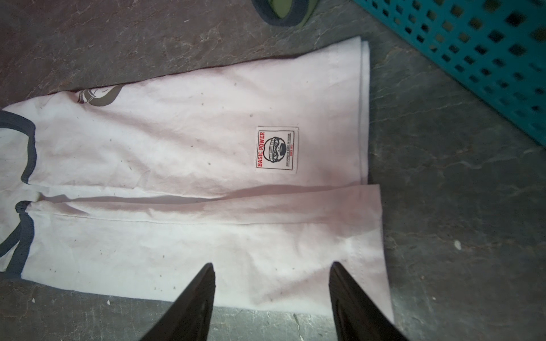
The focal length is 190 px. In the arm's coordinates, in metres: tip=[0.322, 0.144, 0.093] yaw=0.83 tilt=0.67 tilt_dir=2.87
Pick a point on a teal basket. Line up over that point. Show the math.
Teal basket: pixel (484, 38)
Where the gripper would land: (295, 240)
Gap right in the image ≈ 0.107 m
Gap up in the image ≈ 0.108 m
Image right, in the arm's axes = (cos(yaw), sin(yaw)) = (cos(0.83), sin(0.83)) = (0.675, 0.738)
Image up, in the arm's axes = (-sin(yaw), cos(yaw)) = (-0.738, 0.675)
Move = gap right × image right + gap up × image up = 0.107 × (0.675, 0.738) + 0.108 × (-0.738, 0.675) = (-0.007, 0.152) m
Target = tip + move = (0.322, 0.144) + (-0.007, 0.152) = (0.315, 0.296) m
Distance to move = √((-0.007)² + 0.152²) = 0.152 m
Lined up before moving (within 0.02 m)? 0.152 ≥ 0.02, so no
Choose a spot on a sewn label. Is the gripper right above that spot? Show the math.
Sewn label: pixel (277, 141)
Where the gripper would land: (295, 240)
Gap right in the image ≈ -0.017 m
Gap up in the image ≈ 0.082 m
Image right, in the arm's axes = (cos(yaw), sin(yaw)) = (cos(0.83), sin(0.83)) = (0.675, 0.738)
Image up, in the arm's axes = (-sin(yaw), cos(yaw)) = (-0.738, 0.675)
Move = gap right × image right + gap up × image up = -0.017 × (0.675, 0.738) + 0.082 × (-0.738, 0.675) = (-0.072, 0.043) m
Target = tip + move = (0.322, 0.144) + (-0.072, 0.043) = (0.250, 0.187) m
Distance to move = √((-0.072)² + 0.043²) = 0.084 m
Lined up (within 0.02 m)? 0.084 ≥ 0.02, so no
